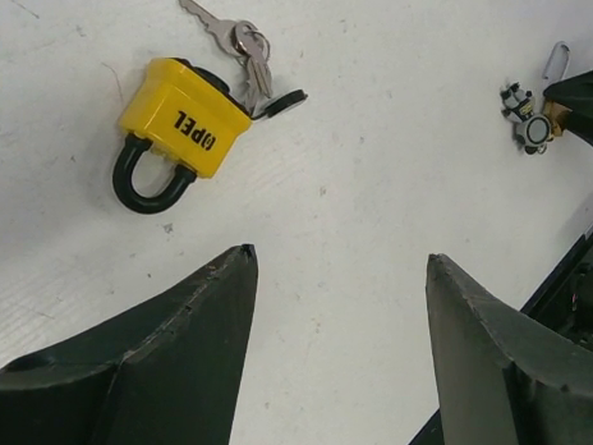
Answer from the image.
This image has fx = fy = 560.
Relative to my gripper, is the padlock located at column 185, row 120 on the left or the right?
left
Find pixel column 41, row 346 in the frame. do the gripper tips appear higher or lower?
higher
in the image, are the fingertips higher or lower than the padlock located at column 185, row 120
lower
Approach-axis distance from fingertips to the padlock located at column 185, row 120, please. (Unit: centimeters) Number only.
9.3
